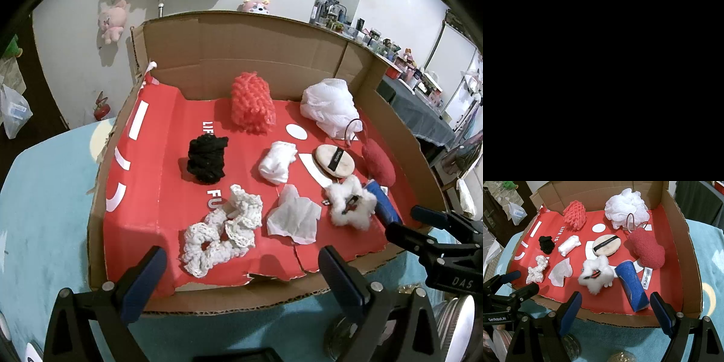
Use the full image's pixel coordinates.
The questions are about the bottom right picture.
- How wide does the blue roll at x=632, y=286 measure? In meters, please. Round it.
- The blue roll at x=632, y=286 measures 0.03 m across.
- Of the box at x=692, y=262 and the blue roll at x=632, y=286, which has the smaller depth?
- For the box at x=692, y=262 versus the blue roll at x=632, y=286, closer to the camera is the box.
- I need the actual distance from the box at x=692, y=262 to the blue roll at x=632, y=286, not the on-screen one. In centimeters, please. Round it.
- From the box at x=692, y=262 to the blue roll at x=632, y=286 it is 9 cm.
